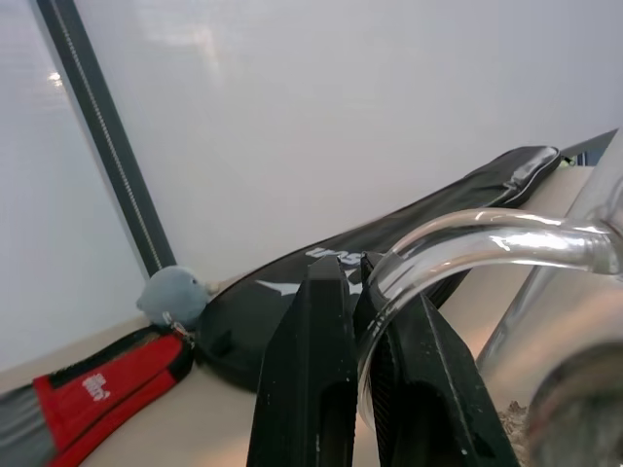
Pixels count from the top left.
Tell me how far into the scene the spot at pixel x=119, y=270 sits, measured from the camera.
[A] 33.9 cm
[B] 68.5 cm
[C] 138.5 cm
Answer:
[B] 68.5 cm
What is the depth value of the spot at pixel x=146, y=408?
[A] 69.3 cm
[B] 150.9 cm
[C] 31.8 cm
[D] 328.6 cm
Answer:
[C] 31.8 cm
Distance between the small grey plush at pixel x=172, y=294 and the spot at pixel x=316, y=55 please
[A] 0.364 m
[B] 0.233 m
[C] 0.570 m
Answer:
[C] 0.570 m
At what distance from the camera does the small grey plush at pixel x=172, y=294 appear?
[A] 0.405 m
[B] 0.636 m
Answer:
[A] 0.405 m
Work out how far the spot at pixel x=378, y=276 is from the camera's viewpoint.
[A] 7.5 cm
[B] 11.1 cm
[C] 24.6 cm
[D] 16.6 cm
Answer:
[A] 7.5 cm
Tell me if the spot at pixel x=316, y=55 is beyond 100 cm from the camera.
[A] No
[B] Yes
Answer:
[A] No
